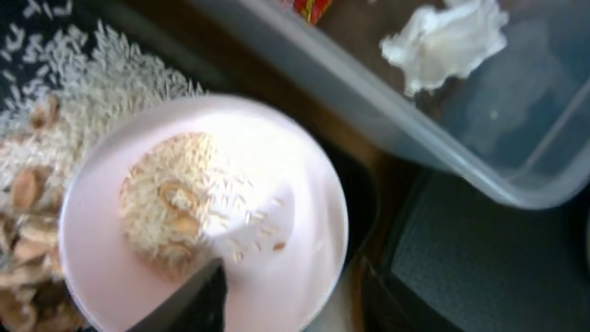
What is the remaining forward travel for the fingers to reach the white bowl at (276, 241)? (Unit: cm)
5.4
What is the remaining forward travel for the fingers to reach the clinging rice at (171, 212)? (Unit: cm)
5.8
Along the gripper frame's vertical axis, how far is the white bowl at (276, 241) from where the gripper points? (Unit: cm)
3.3 down
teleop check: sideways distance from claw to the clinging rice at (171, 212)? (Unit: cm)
6.4 to the left
